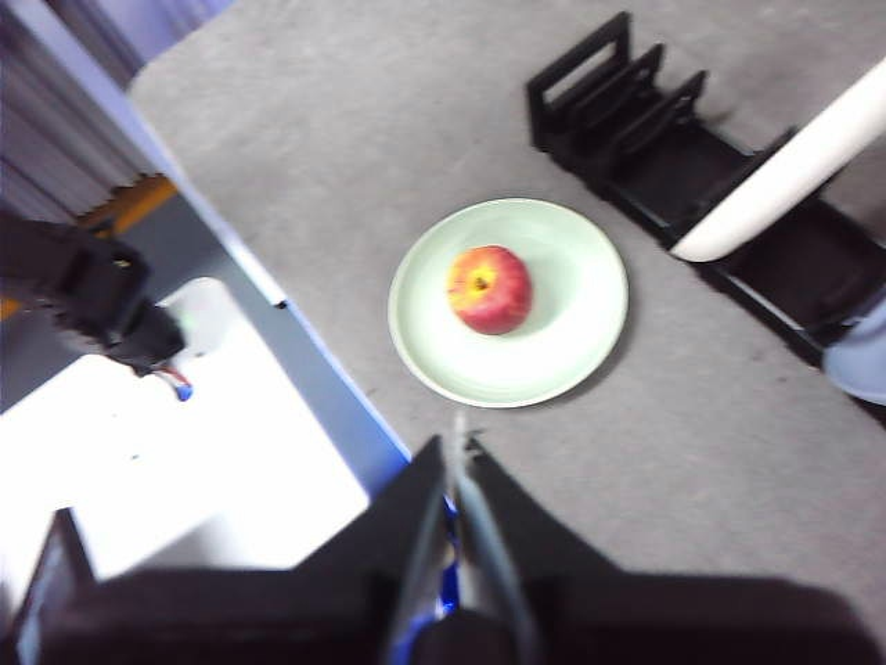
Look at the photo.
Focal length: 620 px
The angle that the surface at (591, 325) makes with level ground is 19°.
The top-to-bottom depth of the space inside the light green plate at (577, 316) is 2.0 cm.
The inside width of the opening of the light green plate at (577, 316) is 18.9 cm.
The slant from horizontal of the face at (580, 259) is 26°.
